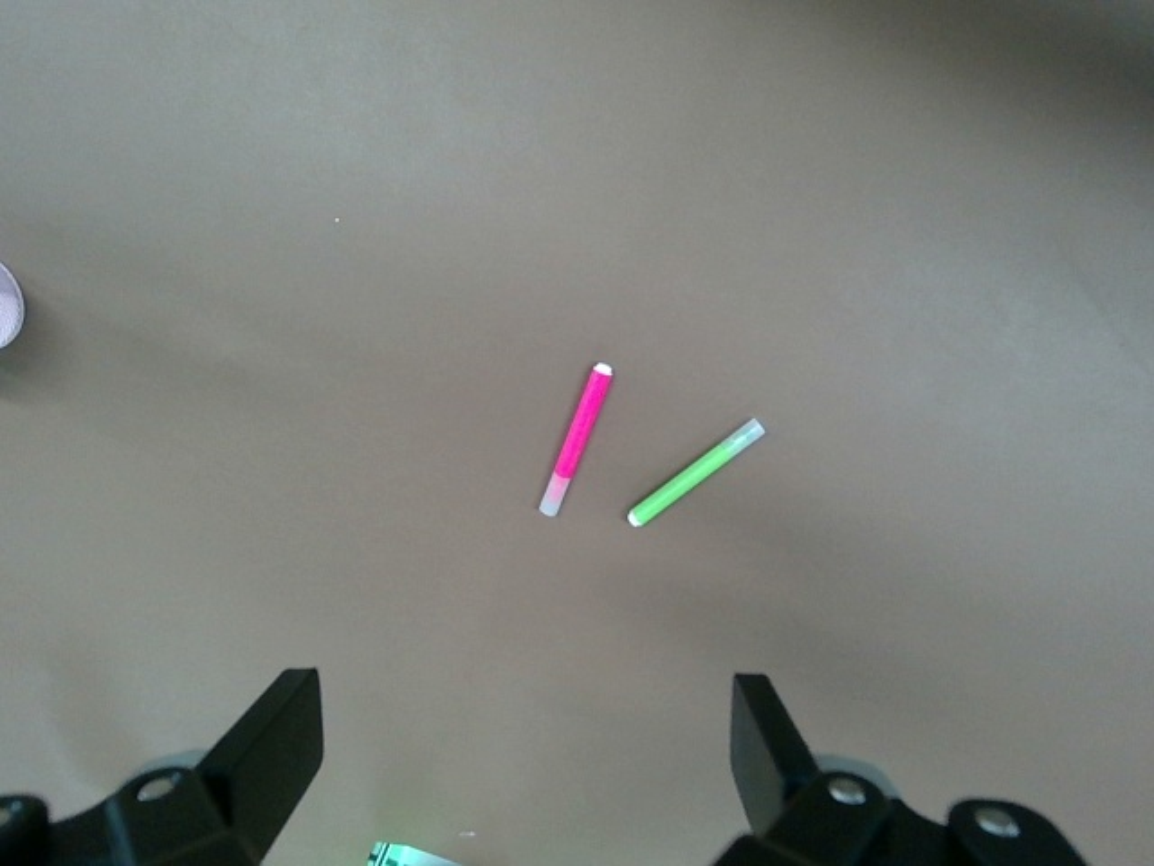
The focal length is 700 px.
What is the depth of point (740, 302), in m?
0.55
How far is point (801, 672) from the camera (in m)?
0.62
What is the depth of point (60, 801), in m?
0.67
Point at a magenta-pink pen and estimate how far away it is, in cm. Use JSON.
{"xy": [599, 383], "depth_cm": 55.1}
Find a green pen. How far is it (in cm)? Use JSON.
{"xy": [751, 432], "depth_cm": 56.0}
